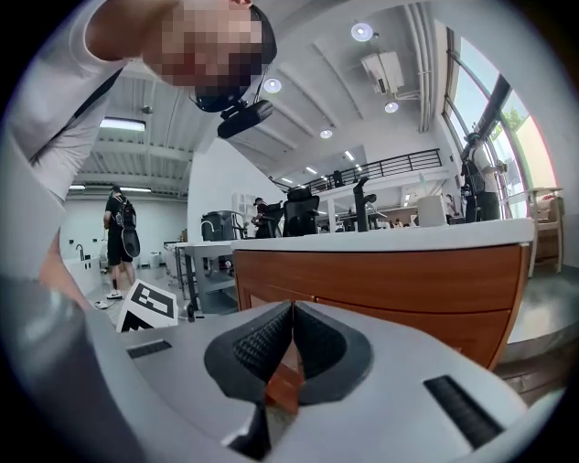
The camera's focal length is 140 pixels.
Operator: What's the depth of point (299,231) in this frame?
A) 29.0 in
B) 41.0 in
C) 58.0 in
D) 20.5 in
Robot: C
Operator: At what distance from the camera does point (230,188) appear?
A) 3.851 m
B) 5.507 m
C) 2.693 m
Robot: C
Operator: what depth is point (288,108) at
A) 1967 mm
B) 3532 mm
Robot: B
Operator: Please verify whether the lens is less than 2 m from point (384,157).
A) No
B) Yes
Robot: A
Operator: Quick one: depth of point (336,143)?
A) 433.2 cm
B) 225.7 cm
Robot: A
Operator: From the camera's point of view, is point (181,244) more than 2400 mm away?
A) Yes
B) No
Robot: B
